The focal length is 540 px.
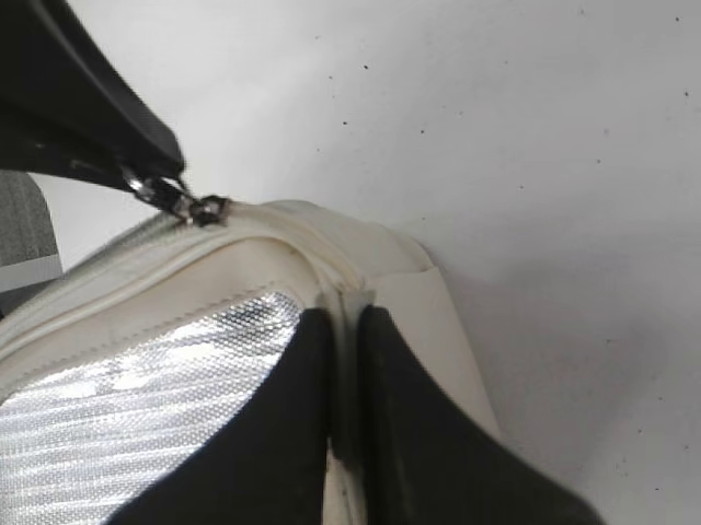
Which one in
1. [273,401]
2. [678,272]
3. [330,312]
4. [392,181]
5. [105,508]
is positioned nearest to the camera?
[273,401]

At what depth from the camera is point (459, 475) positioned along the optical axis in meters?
0.063

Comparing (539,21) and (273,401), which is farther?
(539,21)

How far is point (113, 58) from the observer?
0.308 m

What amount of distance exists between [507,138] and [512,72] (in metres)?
0.028

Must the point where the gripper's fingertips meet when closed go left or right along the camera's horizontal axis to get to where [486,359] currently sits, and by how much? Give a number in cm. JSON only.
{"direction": "right", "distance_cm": 5.9}

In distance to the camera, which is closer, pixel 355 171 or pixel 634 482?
pixel 634 482

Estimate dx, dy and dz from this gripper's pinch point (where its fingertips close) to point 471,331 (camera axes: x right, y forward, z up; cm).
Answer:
(5.3, 11.3, -1.4)

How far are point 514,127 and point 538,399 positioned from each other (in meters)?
0.115

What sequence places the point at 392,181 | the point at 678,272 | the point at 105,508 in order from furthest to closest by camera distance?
the point at 392,181 > the point at 678,272 > the point at 105,508

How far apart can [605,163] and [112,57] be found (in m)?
0.266

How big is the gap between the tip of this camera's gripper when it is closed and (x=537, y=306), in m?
0.129

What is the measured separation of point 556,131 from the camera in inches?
8.79

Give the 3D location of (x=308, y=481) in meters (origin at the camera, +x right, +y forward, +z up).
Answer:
(-0.005, 0.063, -0.028)

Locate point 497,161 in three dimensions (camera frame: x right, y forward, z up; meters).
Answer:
(0.062, 0.231, 0.035)

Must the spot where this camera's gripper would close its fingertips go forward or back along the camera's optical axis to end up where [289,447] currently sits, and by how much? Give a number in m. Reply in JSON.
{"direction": "back", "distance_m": 0.051}

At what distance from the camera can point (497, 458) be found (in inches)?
2.65

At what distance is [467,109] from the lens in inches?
9.31

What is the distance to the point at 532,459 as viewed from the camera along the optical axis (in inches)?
8.84

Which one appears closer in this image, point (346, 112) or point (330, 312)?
point (330, 312)

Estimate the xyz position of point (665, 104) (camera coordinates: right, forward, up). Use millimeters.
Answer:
(121, 209, 53)

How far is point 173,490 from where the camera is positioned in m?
0.061

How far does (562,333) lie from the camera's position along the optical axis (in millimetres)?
221

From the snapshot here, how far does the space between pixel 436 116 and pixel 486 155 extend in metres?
0.029

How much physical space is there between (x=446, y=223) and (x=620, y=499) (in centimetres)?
12.8

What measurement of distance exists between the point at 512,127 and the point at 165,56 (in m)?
0.189

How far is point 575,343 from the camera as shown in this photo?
0.219 metres
